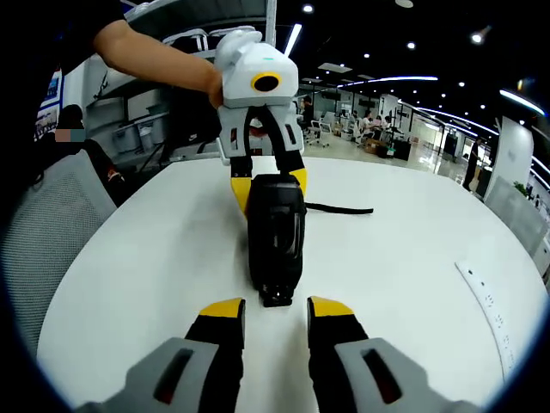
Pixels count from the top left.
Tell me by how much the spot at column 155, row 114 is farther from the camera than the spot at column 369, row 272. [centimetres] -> 83
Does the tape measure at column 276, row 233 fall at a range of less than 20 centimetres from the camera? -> Yes.
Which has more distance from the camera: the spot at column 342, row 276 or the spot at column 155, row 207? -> spot at column 155, row 207
